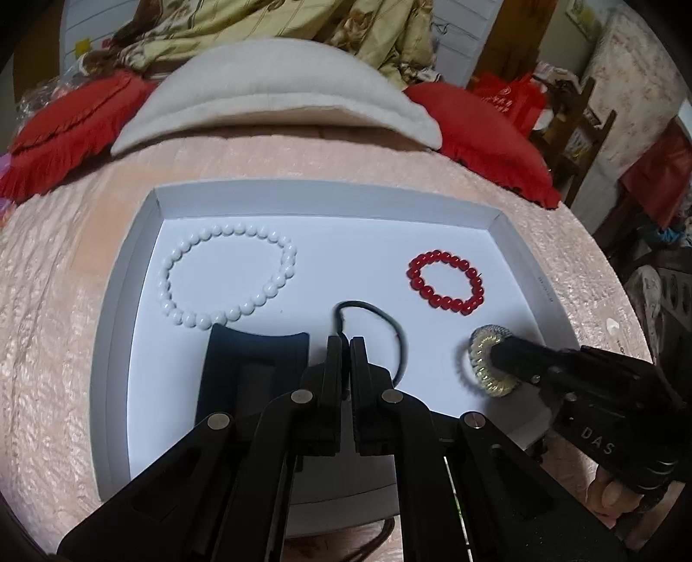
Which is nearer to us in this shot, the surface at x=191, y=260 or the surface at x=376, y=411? The surface at x=376, y=411
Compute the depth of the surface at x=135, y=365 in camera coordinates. 116 mm
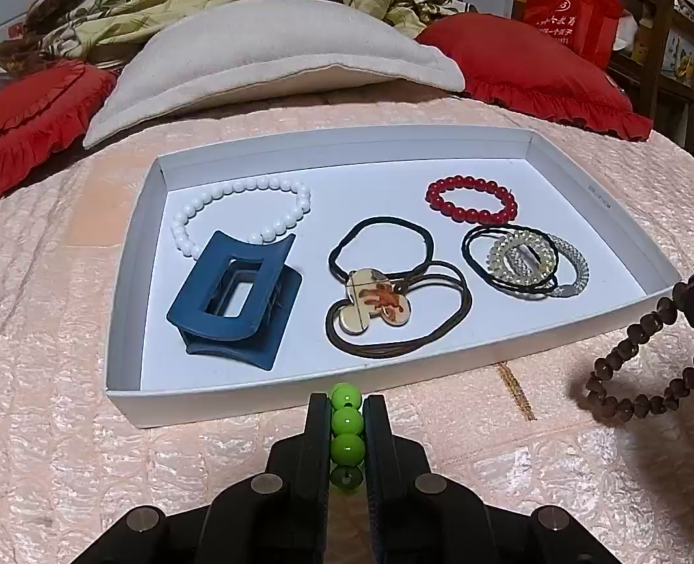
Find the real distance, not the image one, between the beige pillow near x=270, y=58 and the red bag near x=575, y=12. 1079 mm
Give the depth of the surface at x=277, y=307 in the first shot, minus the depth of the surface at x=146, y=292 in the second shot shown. -54 mm
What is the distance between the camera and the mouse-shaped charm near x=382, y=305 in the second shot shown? 203 mm
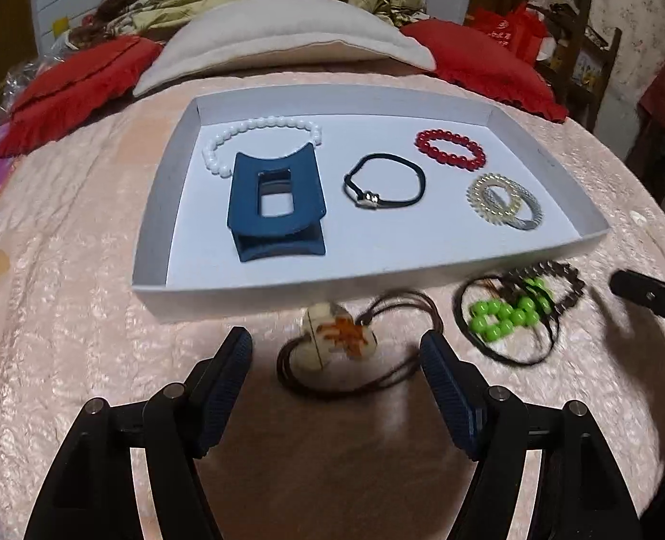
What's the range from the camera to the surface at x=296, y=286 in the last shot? 122 mm
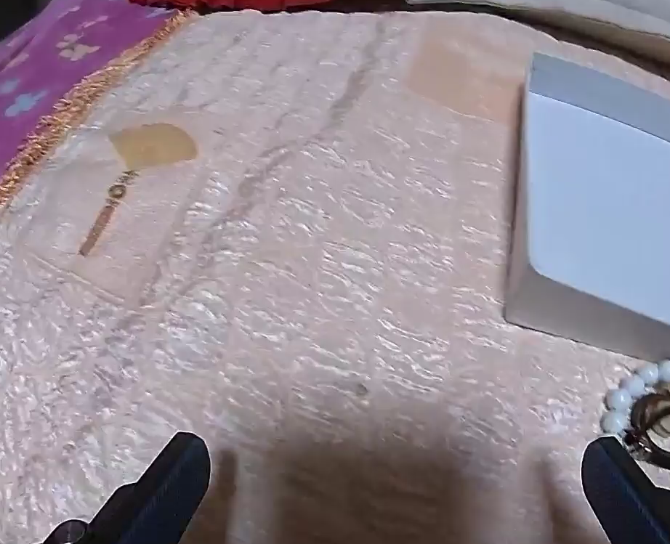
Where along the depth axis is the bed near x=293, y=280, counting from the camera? 179 mm
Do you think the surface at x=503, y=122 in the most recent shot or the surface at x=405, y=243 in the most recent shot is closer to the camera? The surface at x=405, y=243 in the most recent shot
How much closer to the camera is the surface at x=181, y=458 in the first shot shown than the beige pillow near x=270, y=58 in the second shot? 327 mm
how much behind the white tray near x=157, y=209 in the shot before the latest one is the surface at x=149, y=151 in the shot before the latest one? 67 mm
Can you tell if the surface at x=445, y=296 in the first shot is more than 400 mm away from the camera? Nope
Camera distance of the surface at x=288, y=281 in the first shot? 173 mm
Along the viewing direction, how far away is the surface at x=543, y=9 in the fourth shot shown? 337 mm
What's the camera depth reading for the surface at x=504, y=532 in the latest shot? 118 mm
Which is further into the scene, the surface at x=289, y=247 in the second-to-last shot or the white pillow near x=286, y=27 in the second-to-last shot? The white pillow near x=286, y=27 in the second-to-last shot
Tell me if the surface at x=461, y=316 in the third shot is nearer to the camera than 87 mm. Nope
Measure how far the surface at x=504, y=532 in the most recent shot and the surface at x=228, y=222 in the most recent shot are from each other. 168 mm
